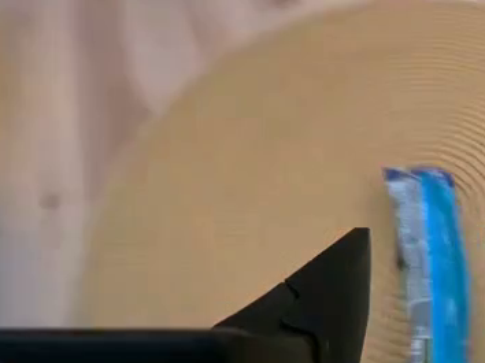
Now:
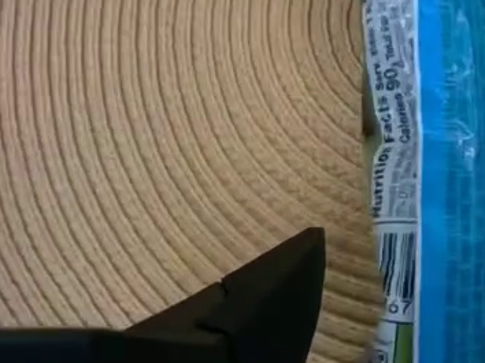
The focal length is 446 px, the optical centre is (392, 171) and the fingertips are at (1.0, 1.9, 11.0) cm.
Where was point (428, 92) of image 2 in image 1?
[431, 241]
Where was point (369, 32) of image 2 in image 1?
[401, 219]
